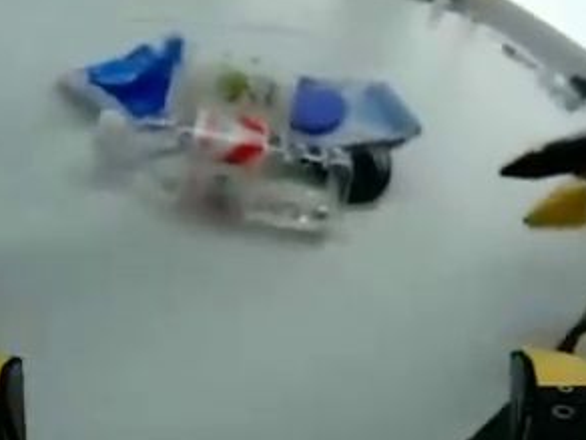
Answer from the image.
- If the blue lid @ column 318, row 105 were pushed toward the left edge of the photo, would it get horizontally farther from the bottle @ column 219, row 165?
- No.
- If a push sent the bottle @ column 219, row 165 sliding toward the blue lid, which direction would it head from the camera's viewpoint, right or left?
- Right.
